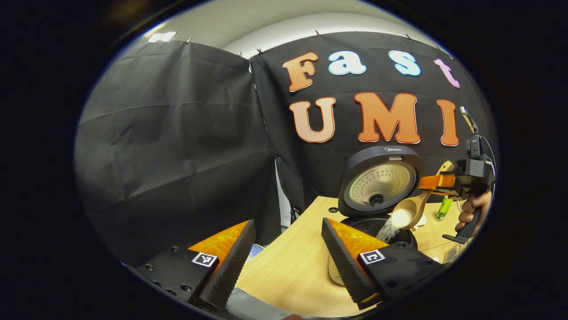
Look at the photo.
Question: What's the depth to the point at (312, 246)? (in cm)
Answer: 44

Question: Of the point at (266, 109) and the open rice cooker @ (376, 186), which one is farther from the camera?
Answer: point at (266, 109)

Question: distance from camera to the point at (380, 95)? (in cm)
Answer: 57

Question: What's the depth to the point at (334, 79)? (in cm)
Answer: 71

Question: Which is at a greater distance from the camera, the point at (258, 82) or the point at (353, 184)?
Answer: point at (258, 82)

